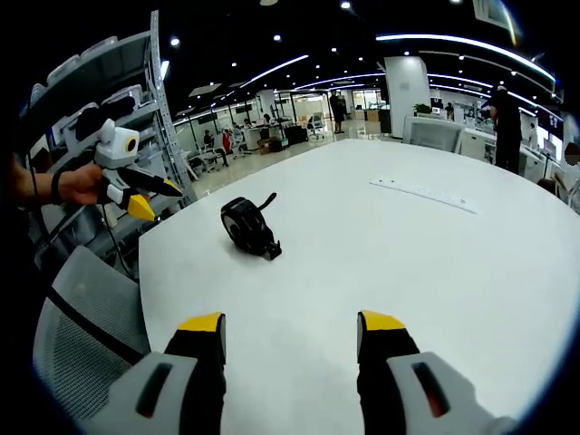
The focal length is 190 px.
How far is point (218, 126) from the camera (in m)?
5.308
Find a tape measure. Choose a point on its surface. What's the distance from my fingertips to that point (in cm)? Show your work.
Where the fingertips would meet: at (299, 312), depth ≈ 12.5 cm
Tape measure: at (247, 221), depth ≈ 28.4 cm
Ahead = object depth - fingertip depth = 28.4 - 12.5 = 15.9 cm
Right of the fingertips ≈ -7.3 cm
Down from the fingertips ≈ -6.6 cm
Distance = √(ahead² + right² + down²) = √(15.9² + (-7.3)² + (-6.6)²) = 18.7 cm
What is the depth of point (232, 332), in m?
0.198
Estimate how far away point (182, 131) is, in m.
4.830
